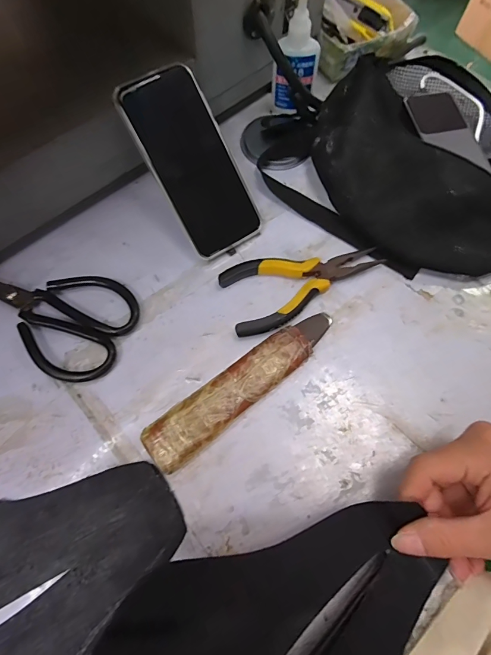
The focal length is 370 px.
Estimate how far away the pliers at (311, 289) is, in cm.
35.4
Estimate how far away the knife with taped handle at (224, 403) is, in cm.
31.9
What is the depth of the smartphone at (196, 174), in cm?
35.0
